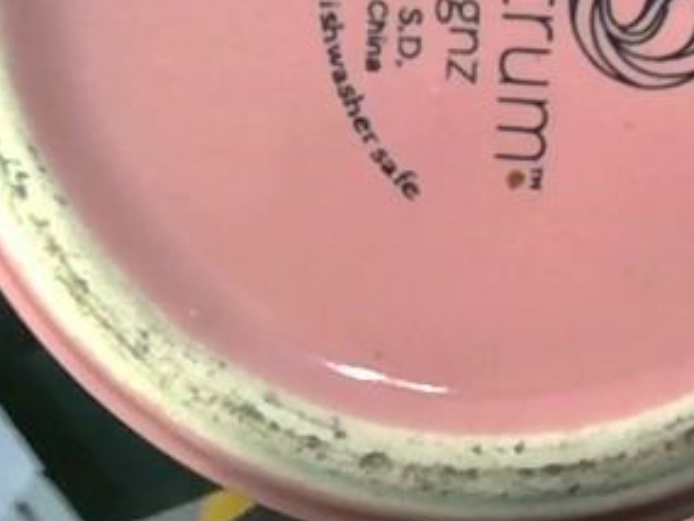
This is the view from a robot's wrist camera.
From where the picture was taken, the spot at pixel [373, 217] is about 7.5 centimetres away.
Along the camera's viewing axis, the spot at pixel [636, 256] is 7.2 centimetres out.
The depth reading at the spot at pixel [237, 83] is 7.6 centimetres.
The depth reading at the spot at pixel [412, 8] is 7.3 centimetres.
